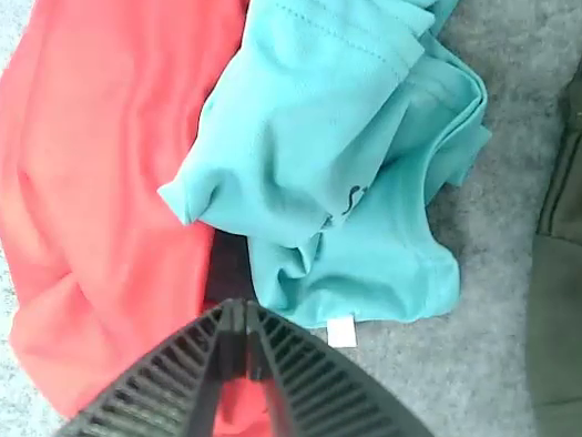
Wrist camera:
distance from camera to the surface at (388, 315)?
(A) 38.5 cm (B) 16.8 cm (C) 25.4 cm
(C) 25.4 cm
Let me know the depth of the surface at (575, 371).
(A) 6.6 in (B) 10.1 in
(B) 10.1 in
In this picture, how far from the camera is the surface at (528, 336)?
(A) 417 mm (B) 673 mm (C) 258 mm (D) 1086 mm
(C) 258 mm
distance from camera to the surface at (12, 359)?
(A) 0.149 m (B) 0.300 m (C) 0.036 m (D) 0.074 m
(B) 0.300 m
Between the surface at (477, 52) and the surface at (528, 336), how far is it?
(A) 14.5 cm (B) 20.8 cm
(A) 14.5 cm
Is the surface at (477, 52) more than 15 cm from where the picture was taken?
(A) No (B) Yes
(B) Yes
